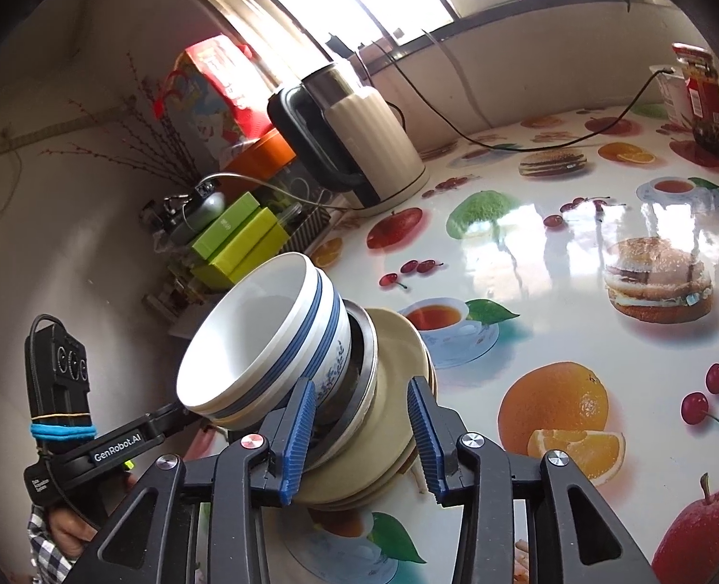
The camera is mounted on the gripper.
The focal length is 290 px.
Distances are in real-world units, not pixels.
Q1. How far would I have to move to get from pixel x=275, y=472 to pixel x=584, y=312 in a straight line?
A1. 0.189 m

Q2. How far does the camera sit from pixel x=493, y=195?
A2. 0.295 m

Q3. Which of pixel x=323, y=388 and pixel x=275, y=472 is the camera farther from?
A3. pixel x=323, y=388

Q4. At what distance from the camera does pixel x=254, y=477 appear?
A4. 0.063 m

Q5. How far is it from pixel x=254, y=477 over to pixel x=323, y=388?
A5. 0.071 m

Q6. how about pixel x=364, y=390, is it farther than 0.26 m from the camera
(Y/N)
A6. N

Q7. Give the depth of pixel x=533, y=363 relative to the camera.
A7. 0.149 m

